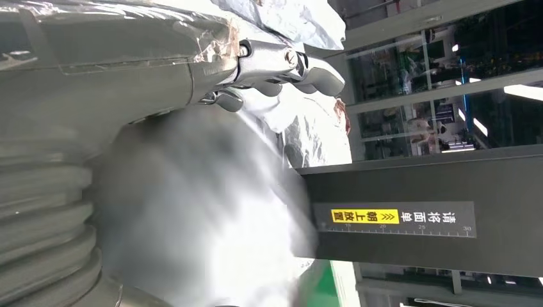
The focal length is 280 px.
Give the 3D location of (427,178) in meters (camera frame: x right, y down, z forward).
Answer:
(0.194, 0.034, 0.342)

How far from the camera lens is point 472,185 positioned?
0.321m

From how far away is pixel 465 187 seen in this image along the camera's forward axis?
325mm

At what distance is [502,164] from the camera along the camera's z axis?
30.2cm

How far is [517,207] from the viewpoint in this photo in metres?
0.306

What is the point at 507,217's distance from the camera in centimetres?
31.2

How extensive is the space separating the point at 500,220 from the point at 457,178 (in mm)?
66

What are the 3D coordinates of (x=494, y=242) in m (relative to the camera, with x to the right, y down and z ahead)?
(0.265, 0.109, 0.325)

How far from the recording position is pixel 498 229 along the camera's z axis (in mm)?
320

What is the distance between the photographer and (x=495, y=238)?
32.3cm

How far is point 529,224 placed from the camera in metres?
0.304

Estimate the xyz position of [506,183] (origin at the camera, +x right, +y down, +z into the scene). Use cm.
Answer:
(26.2, 3.5, 30.5)

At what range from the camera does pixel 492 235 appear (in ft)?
1.063
